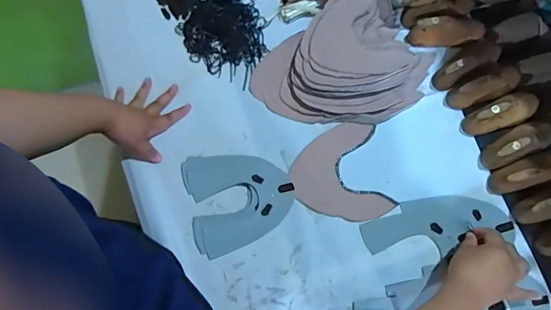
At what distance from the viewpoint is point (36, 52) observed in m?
1.163

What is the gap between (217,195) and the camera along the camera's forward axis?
66.5 cm

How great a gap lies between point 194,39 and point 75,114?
10.85 inches

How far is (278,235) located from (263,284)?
0.079 m

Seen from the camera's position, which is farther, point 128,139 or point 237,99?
point 237,99

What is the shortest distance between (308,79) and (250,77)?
0.113 meters

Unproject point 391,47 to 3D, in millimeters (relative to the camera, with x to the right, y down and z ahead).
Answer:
(208, -191, 700)

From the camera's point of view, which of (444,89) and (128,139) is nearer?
(128,139)

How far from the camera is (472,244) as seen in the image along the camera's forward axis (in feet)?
1.923

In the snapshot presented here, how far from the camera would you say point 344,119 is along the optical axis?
0.688 m

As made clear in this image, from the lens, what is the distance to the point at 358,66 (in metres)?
0.669

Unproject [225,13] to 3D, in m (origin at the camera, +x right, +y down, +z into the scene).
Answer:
(-0.093, -0.260, 0.724)

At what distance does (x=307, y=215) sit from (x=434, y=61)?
367 mm

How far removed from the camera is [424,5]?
693 mm

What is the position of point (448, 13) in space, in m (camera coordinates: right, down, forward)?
(0.309, -0.253, 0.701)

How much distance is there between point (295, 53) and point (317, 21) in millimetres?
68

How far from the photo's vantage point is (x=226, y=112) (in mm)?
708

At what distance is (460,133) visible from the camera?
0.688m

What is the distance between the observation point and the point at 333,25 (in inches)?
27.23

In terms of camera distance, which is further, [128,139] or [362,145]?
[362,145]

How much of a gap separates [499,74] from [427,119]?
0.137m
